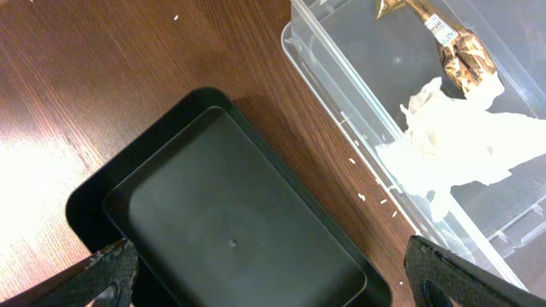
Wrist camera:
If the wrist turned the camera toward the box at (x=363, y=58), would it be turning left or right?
right
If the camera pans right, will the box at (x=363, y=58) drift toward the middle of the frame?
yes
